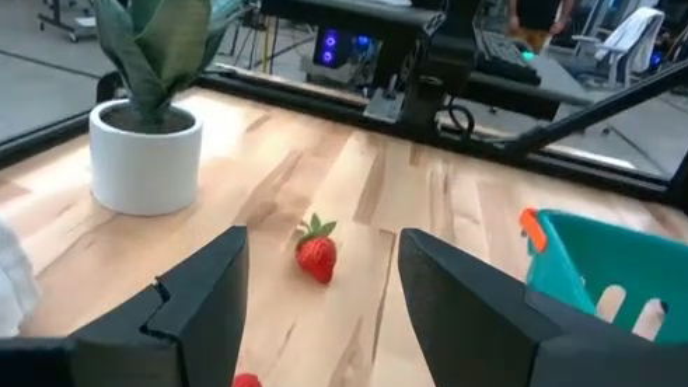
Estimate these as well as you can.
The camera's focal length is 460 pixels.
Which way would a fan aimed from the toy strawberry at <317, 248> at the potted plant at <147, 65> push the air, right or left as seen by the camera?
left
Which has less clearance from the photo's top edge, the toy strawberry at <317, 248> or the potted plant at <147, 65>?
the potted plant
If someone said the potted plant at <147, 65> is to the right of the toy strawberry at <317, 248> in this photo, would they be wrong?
yes
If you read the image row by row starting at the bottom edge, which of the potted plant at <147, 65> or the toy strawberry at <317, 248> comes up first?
the toy strawberry
